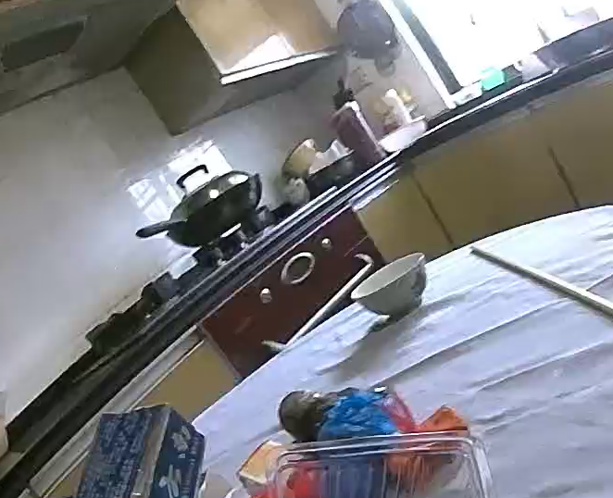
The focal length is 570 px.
Relative to the camera, the spot at (375, 321) sits at a depth of 0.85 m.
Relative to the camera, the spot at (388, 356) sits at a depth of 0.68 m.
Relative to the camera, the spot at (264, 294) sits at a depth of 1.16 m.
Relative to the camera, the spot at (347, 299) sits at a depth of 1.30 m.
Relative to the camera, the spot at (9, 378) sits at a depth of 1.26 m.
